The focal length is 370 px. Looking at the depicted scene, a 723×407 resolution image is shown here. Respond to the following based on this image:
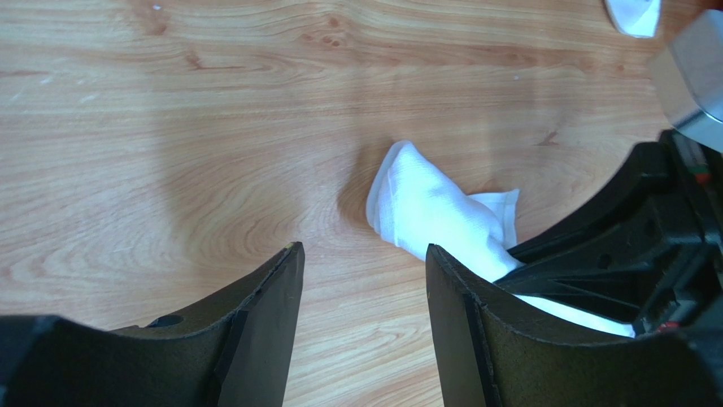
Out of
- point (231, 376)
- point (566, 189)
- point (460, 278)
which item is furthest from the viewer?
point (566, 189)

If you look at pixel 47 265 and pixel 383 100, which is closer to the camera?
pixel 47 265

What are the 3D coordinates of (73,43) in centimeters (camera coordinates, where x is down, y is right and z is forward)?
(-7.0, -12.6, 15.6)

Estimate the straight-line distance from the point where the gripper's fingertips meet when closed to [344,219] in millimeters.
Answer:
75

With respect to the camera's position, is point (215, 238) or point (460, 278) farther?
point (215, 238)

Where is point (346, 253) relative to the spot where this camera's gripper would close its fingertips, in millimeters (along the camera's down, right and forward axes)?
(9, -12, 76)

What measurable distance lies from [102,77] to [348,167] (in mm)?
126

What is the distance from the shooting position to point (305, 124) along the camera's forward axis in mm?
205

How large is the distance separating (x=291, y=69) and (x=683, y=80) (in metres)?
0.169

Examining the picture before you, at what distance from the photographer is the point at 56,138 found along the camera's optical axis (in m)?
0.157

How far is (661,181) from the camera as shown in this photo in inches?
6.40

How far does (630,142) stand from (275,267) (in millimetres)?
372

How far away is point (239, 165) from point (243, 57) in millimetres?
55

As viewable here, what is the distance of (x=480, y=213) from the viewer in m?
0.222

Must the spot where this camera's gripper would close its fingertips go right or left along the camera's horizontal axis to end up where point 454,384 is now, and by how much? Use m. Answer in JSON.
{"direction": "right", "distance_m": 0.025}

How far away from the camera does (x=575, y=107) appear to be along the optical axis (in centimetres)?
30.5

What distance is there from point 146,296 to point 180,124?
8.6 cm

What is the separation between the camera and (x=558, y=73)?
0.291 metres

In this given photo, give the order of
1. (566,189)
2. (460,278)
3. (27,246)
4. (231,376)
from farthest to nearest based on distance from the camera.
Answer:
(566,189), (27,246), (460,278), (231,376)

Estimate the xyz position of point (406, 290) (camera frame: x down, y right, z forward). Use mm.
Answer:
(57, 27, 249)

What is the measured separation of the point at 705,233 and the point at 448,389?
0.120 metres

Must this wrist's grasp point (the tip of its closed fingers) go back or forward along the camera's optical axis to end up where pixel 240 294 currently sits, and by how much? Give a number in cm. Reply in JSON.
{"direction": "back", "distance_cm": 5.8}

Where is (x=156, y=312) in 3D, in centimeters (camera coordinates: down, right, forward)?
(5.3, -10.5, 18.2)

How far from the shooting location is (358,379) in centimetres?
24.0

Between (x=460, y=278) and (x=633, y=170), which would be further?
(x=633, y=170)

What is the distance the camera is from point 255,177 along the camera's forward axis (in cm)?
19.6

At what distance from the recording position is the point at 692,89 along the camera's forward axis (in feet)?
0.386
